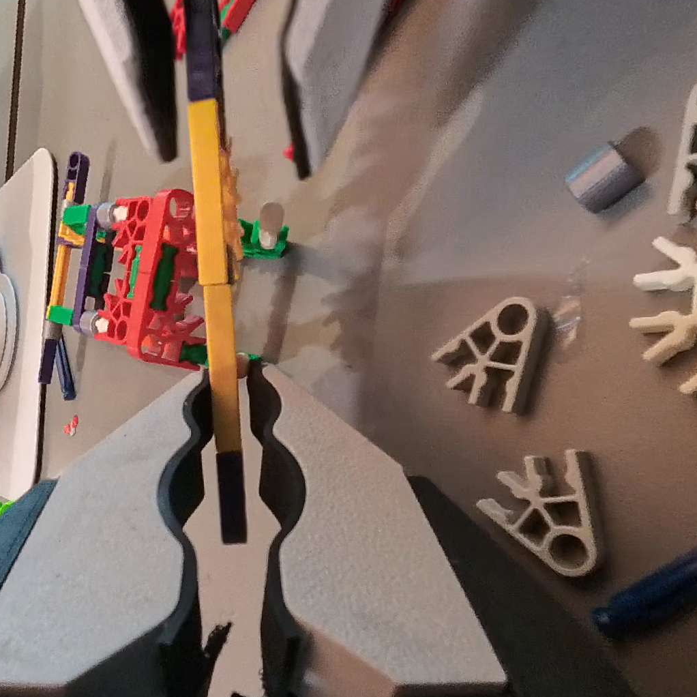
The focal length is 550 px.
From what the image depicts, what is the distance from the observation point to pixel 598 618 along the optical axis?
10.5 cm

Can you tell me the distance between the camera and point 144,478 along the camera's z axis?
3.39 inches

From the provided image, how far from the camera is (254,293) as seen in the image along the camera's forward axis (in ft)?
0.617

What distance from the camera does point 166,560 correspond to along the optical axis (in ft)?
0.233

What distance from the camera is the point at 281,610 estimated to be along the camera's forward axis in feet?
0.220

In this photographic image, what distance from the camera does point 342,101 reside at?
0.391 ft

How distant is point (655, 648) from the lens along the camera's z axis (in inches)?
4.09

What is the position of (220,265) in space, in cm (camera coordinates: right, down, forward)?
(-3.0, -1.7, 12.2)

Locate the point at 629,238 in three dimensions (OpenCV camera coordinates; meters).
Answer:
(0.050, -0.019, 0.121)

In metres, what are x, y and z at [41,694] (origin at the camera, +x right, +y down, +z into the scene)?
(-0.035, 0.039, 0.051)

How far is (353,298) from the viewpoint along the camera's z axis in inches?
6.33

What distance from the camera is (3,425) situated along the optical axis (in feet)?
1.089
